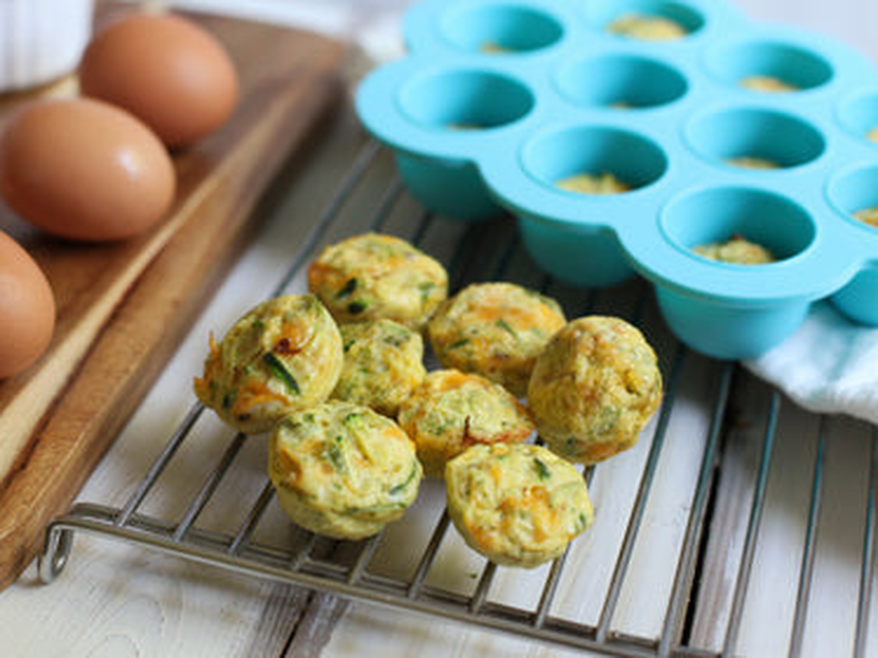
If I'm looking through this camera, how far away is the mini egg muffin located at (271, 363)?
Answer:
54.5 centimetres
